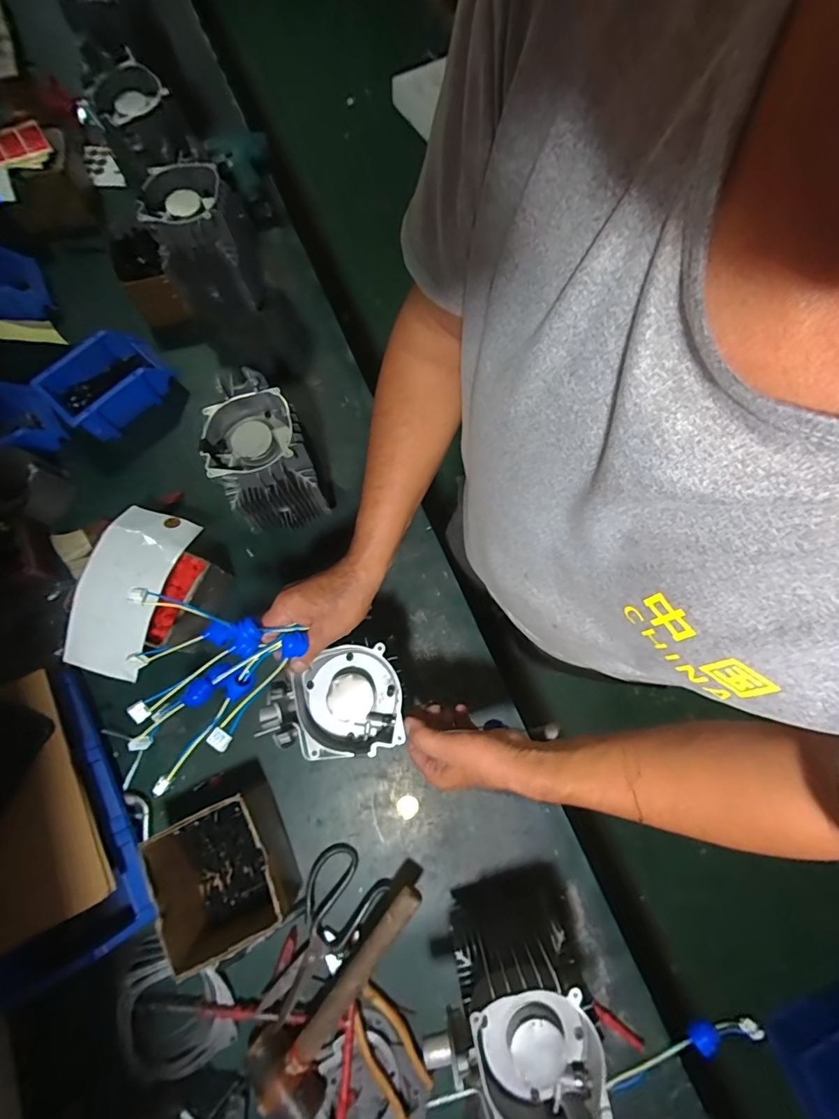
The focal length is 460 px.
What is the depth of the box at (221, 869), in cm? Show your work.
Endpoints: (157, 927), (296, 864)
Real span: about 19.1 cm
Span in pixels = sqrt((296 - 157)^2 + (927 - 864)^2) = 153 px
Distance from the camera = focal length * real span / span in pixels = 460 * 19.1 / 153 = 57.4 cm
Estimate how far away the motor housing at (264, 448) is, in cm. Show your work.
Endpoints: (228, 372), (286, 529)
Real span: about 23.5 cm
Span in pixels = sqrt((286 - 228)^2 + (529 - 372)^2) = 167 px
Distance from the camera = focal length * real span / span in pixels = 460 * 23.5 / 167 = 64.7 cm
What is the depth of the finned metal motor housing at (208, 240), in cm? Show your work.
Endpoints: (166, 165), (245, 317)
Real span: about 28.0 cm
Span in pixels = sqrt((245 - 166)^2 + (317 - 165)^2) = 171 px
Distance from the camera = focal length * real span / span in pixels = 460 * 28.0 / 171 = 75.3 cm
